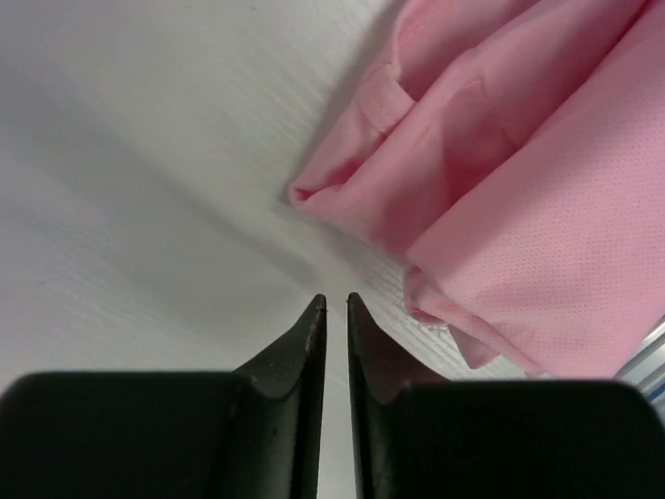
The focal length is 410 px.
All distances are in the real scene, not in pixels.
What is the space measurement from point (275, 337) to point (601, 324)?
10.2cm

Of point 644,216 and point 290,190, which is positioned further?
point 290,190

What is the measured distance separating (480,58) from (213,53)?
0.083 meters

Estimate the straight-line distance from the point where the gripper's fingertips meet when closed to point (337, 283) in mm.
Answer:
25

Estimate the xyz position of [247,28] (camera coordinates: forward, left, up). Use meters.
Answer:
(0.122, 0.027, 0.067)

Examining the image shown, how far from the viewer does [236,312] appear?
0.548ft

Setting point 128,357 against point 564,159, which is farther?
point 128,357

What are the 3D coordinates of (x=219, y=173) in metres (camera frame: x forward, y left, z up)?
(0.139, 0.041, 0.027)

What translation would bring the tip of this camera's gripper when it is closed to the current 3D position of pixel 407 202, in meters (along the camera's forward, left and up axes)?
(0.002, -0.028, 0.037)

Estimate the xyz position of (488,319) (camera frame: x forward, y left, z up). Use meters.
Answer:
(0.127, -0.047, -0.021)

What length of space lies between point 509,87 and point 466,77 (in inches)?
0.60

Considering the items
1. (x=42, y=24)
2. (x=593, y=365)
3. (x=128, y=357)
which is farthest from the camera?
(x=128, y=357)

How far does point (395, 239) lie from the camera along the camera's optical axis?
0.520 ft

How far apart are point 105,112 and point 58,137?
0.016 metres

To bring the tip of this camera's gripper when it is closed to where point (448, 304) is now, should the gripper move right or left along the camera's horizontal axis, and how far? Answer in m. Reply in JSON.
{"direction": "right", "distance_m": 0.039}

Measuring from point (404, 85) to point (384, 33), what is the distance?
1.8 centimetres

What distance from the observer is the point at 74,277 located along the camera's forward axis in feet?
0.468

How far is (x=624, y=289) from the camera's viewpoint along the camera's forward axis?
0.403 ft

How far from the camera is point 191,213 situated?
0.471ft

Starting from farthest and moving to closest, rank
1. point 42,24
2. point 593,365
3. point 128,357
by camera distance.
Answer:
point 128,357 > point 593,365 > point 42,24

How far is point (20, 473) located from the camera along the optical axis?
29mm

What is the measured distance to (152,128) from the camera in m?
0.128

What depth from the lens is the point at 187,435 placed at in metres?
0.036

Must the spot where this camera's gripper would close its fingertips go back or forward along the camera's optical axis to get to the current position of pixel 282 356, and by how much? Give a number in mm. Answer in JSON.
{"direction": "back", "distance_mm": 60}

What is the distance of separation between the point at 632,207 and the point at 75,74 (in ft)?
0.537

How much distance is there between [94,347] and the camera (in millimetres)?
157

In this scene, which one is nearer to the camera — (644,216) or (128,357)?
(644,216)
